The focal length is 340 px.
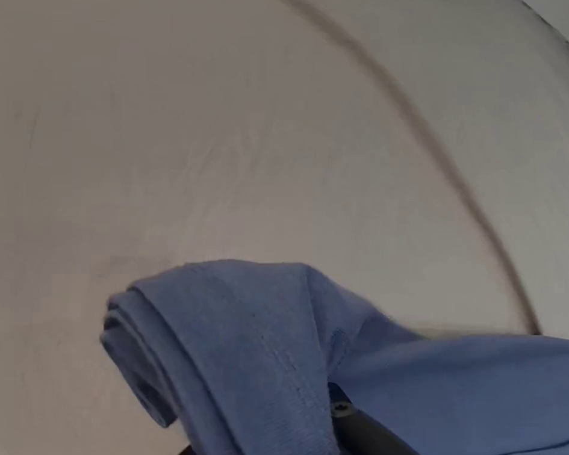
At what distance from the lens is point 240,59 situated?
0.277 metres

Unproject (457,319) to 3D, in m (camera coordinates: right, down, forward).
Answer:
(0.135, 0.072, 0.240)

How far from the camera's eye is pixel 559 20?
929mm

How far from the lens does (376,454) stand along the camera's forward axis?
0.209 feet

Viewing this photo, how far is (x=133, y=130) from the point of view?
0.220m

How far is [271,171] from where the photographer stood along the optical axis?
0.240 m

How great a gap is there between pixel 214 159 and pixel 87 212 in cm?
9.1

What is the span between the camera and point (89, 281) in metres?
0.176

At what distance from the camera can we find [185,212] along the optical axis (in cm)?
21.0

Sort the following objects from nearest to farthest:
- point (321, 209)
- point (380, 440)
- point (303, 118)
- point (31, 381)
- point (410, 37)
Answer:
1. point (380, 440)
2. point (31, 381)
3. point (321, 209)
4. point (303, 118)
5. point (410, 37)

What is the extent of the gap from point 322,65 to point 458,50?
29.5 cm

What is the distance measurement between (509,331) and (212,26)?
391mm

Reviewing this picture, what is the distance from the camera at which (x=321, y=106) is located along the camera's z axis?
0.926ft

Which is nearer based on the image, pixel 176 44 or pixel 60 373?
pixel 60 373

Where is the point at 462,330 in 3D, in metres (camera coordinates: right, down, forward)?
(0.139, 0.080, 0.237)

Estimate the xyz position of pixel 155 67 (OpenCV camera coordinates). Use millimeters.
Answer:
(-106, -129, 247)

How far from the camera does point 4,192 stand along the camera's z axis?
0.174 m

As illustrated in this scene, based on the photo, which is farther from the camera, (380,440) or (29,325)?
(29,325)

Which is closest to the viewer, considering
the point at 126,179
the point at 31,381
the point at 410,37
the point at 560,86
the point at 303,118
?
the point at 31,381

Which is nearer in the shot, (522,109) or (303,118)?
(303,118)

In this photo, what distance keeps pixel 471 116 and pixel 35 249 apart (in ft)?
1.479

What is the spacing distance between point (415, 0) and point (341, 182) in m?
0.459

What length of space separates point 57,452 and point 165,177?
0.179 meters
